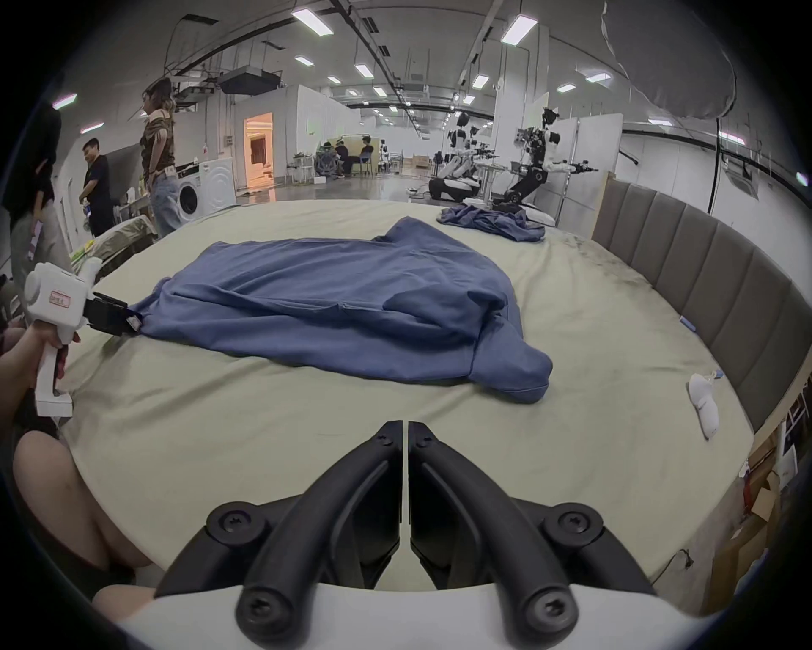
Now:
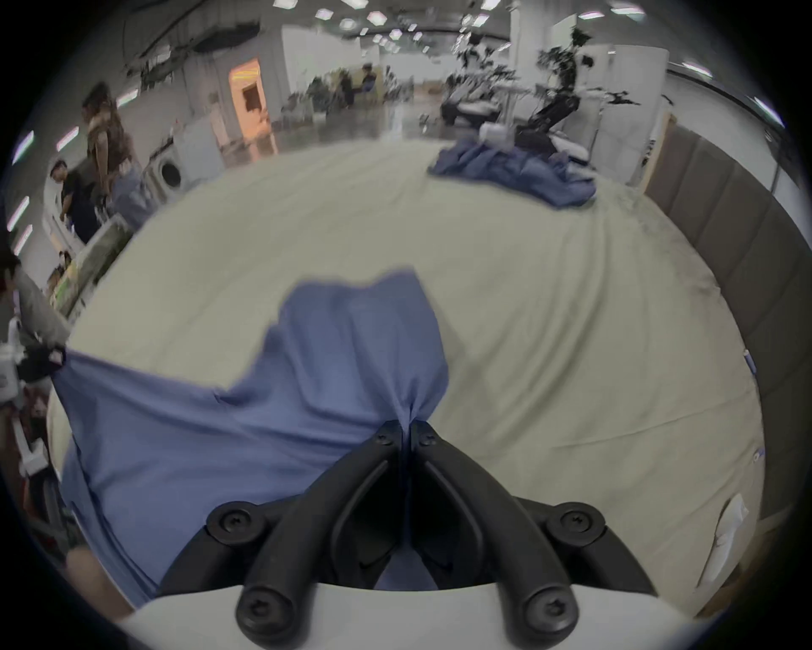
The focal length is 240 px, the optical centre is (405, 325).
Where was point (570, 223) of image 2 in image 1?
[525, 248]
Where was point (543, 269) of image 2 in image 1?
[507, 262]
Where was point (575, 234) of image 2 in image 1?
[527, 252]
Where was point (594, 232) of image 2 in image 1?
[540, 252]
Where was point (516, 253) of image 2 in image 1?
[493, 256]
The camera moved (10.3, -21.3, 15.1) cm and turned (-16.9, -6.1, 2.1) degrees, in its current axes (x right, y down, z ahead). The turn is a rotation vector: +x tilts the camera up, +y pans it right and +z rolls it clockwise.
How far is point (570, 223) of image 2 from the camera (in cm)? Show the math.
Match in image 1: (525, 248)
Lens distortion: too large to triangulate
Estimated depth ≈ 31.1 cm
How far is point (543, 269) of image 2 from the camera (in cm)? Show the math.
Match in image 1: (507, 262)
Lens distortion: too large to triangulate
Estimated depth ≈ 24.6 cm
